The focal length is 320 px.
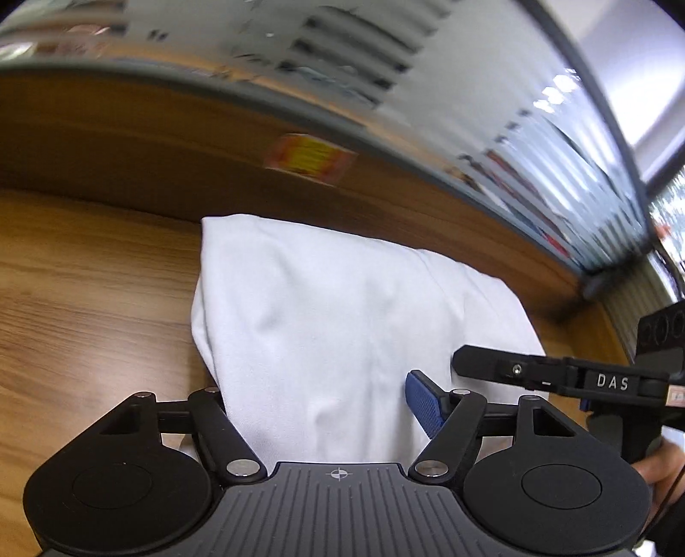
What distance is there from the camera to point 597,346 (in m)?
0.485

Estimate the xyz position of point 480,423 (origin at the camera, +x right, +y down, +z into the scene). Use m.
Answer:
(0.038, 0.036, 0.078)

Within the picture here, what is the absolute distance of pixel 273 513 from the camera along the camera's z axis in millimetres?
48

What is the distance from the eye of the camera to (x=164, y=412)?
0.259ft

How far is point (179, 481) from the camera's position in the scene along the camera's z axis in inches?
2.05

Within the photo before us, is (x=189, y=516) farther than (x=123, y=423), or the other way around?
(x=123, y=423)

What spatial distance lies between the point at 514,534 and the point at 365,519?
0.092 ft

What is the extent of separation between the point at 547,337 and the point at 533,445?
529mm

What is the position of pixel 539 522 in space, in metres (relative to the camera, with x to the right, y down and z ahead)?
(0.037, 0.043, 0.039)

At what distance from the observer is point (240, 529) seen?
0.043 metres

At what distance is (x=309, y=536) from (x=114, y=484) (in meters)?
0.042

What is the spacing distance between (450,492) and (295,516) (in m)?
0.031

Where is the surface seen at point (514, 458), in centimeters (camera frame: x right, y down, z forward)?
(3.9, 3.8, 5.8)

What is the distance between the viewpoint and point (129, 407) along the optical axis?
0.252 ft

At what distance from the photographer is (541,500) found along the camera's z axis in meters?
0.044

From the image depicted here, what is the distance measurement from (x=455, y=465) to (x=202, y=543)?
0.054 metres

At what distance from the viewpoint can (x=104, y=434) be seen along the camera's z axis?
0.063m

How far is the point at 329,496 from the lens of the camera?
54 mm

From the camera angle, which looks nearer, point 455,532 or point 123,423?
point 455,532
